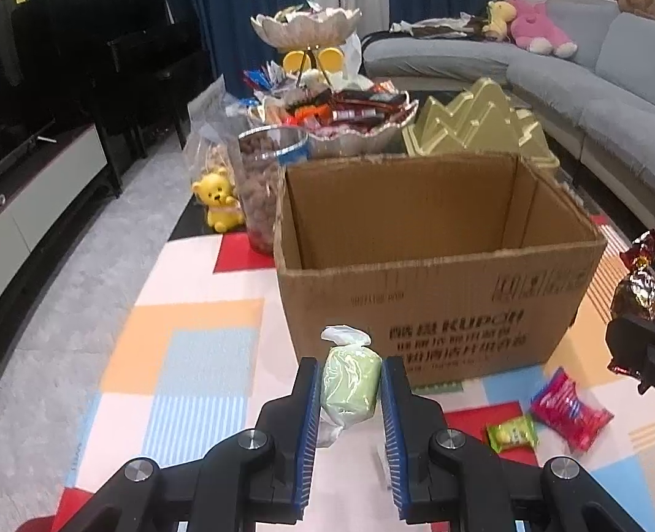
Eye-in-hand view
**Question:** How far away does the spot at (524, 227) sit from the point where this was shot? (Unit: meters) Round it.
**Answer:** 0.33 m

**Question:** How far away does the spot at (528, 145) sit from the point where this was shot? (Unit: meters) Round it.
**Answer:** 0.41 m

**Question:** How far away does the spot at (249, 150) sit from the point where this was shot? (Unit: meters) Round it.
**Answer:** 0.44 m

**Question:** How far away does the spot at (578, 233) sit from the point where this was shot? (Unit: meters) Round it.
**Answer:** 0.25 m

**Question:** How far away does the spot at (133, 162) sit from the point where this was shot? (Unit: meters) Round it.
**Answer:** 1.95 m

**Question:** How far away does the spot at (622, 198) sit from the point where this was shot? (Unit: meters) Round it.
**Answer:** 0.96 m

